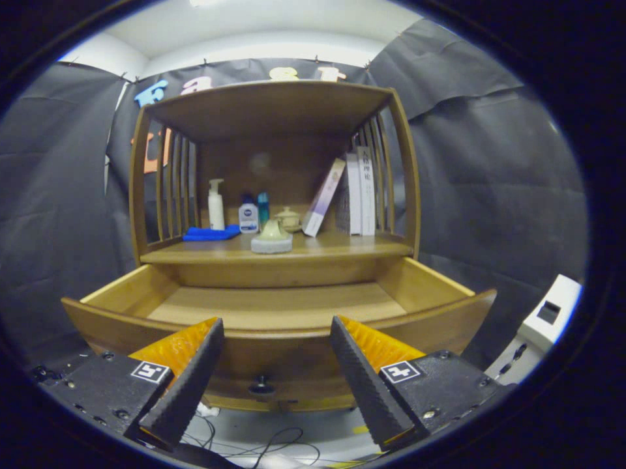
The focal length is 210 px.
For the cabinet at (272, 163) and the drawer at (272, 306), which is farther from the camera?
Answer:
The cabinet.
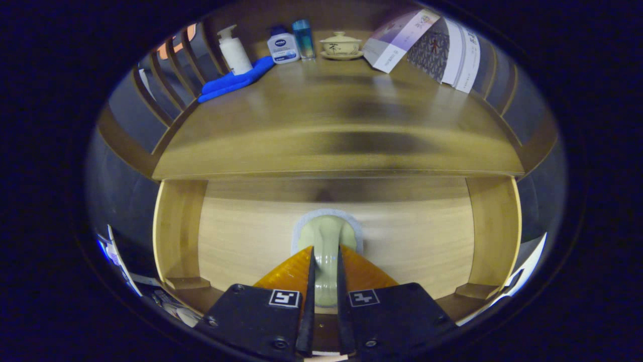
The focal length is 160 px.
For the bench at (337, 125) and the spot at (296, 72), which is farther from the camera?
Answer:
The spot at (296, 72).
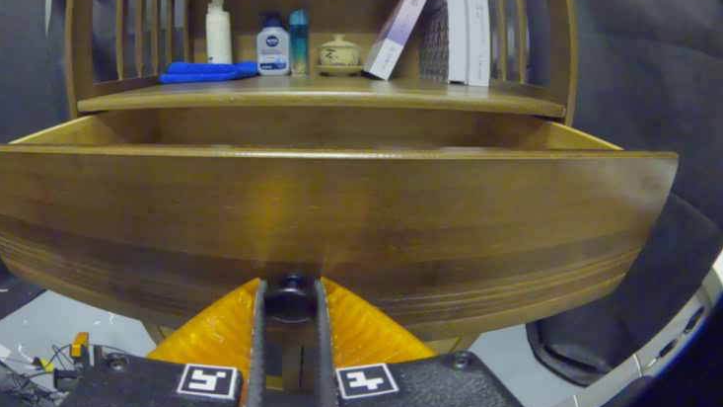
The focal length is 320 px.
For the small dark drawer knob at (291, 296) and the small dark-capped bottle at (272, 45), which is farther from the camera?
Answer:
The small dark-capped bottle.
